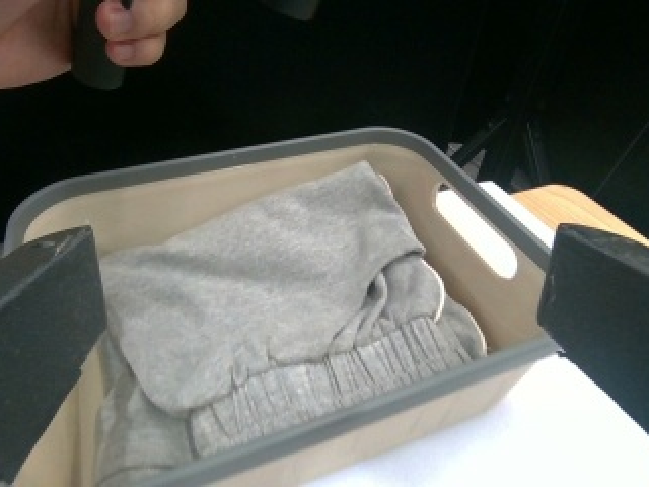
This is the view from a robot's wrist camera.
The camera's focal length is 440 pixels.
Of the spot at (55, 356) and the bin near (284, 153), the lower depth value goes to the spot at (55, 356).
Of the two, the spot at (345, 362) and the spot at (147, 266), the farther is the spot at (147, 266).
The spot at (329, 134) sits 31.7 cm from the camera.
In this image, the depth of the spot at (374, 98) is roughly 118.5 cm.
